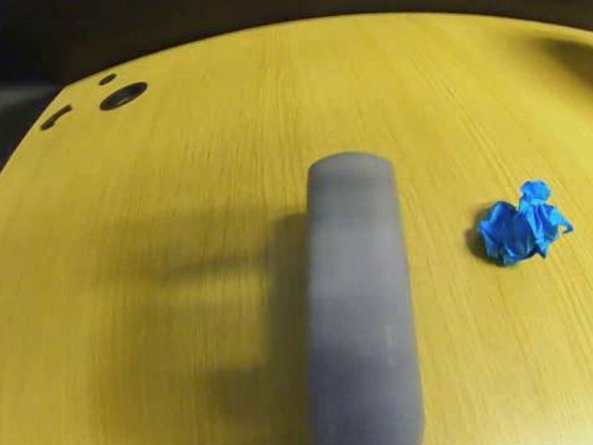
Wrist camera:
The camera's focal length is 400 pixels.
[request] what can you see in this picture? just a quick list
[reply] yellow wooden surface, grey gripper part, crumpled blue thing, dark holes
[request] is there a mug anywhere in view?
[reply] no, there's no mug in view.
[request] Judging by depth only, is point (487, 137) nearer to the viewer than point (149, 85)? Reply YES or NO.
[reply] YES
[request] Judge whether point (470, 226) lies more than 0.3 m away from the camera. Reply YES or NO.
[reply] NO
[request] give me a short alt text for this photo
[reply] a grey gripper part reaches over a yellow wood-grain surface with a crumpled blue scrap off to the right.
